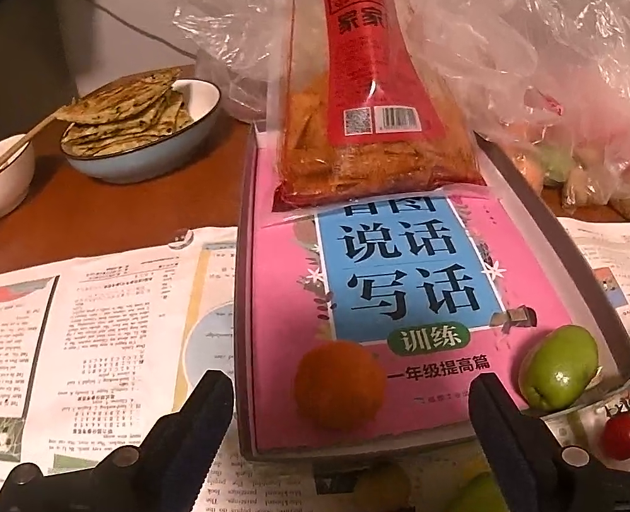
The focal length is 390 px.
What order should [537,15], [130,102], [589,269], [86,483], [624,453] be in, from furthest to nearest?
[130,102] → [537,15] → [589,269] → [624,453] → [86,483]

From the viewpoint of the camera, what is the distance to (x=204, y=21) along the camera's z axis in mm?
350

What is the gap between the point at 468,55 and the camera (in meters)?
0.275

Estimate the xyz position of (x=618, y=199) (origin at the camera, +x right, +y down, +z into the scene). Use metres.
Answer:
(0.314, -0.064, 0.312)

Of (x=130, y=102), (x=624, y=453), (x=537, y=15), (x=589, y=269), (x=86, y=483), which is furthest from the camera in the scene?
(x=130, y=102)

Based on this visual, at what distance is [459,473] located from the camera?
0.170 metres

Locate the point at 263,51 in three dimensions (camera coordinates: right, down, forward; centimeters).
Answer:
(-5.9, -22.0, 37.6)

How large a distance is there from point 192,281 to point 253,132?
6.10 inches

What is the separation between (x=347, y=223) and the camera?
29.4 centimetres

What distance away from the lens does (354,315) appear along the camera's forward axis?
0.767 feet

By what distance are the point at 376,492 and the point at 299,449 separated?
0.133ft

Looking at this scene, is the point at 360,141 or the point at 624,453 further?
the point at 360,141

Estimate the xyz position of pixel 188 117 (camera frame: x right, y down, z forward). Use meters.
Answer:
(-0.138, -0.149, 0.386)

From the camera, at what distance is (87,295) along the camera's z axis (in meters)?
0.261

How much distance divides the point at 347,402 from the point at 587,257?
25.0cm

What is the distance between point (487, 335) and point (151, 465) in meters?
0.206

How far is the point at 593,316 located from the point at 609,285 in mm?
71

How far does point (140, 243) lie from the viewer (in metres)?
0.299

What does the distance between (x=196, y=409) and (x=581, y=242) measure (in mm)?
329

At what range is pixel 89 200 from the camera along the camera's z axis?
0.345 meters

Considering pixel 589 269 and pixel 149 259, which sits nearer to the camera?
pixel 589 269

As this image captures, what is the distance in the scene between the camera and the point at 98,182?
36.7 cm

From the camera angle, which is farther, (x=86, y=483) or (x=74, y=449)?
(x=74, y=449)
